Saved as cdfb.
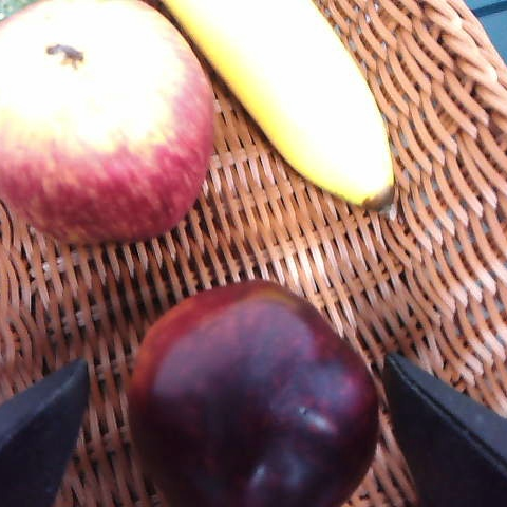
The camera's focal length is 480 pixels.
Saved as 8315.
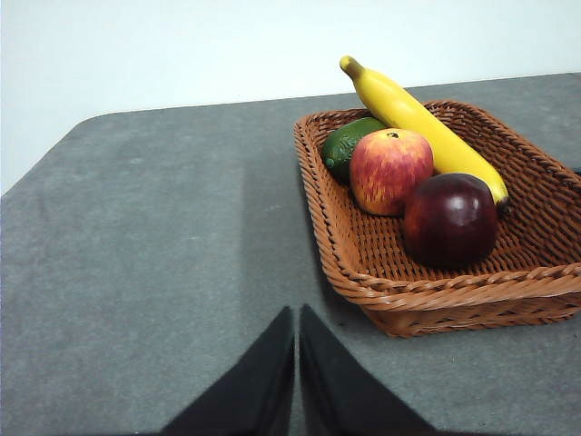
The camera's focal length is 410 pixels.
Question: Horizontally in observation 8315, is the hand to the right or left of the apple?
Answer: left

